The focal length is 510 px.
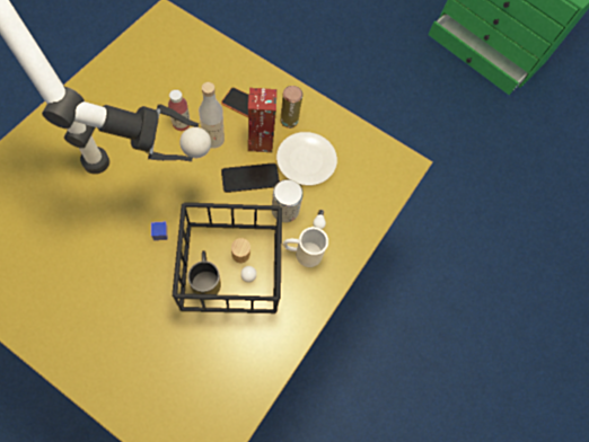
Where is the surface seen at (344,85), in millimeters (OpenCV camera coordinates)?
(252, -682, 2552)

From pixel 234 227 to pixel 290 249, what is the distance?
0.157 m

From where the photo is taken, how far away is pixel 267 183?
1366 mm

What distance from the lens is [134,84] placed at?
146.0cm

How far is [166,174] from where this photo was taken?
1360 mm

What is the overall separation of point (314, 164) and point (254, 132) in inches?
7.68

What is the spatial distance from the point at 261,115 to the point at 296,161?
204 millimetres

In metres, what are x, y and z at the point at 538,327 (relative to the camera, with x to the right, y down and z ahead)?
(1.016, 0.443, 2.159)

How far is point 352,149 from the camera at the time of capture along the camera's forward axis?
1.438 m

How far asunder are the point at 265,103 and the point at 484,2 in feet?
5.684

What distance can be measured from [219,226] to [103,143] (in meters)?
0.403

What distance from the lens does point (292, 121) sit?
1410mm

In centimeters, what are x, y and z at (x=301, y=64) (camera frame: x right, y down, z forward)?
(3.7, -79.4, 257.8)

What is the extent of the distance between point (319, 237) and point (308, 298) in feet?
0.499

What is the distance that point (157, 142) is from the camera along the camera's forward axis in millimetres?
1394

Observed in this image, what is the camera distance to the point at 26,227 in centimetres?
127.1

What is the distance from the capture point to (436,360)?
207.1 cm

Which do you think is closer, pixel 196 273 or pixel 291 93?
pixel 196 273

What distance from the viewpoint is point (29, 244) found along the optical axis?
1.256 metres
